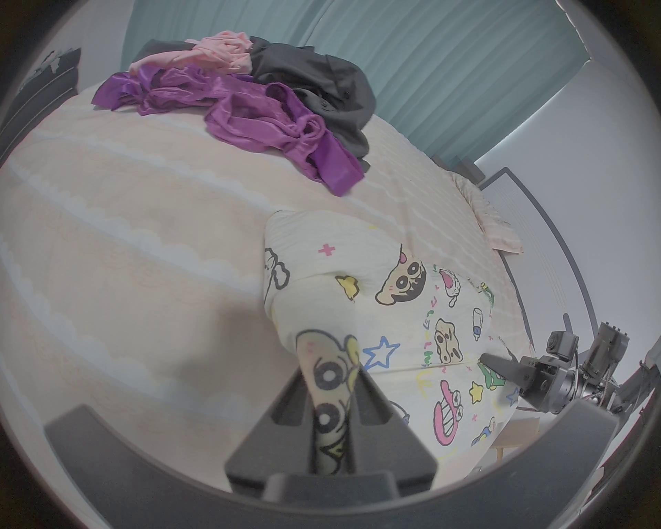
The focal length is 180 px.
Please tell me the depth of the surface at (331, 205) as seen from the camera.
19.5 cm
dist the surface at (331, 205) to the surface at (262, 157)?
9.6 cm
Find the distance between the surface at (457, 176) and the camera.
103.9 cm
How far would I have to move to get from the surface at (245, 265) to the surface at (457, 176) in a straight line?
150.1 cm
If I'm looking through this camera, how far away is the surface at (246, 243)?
12.4 cm
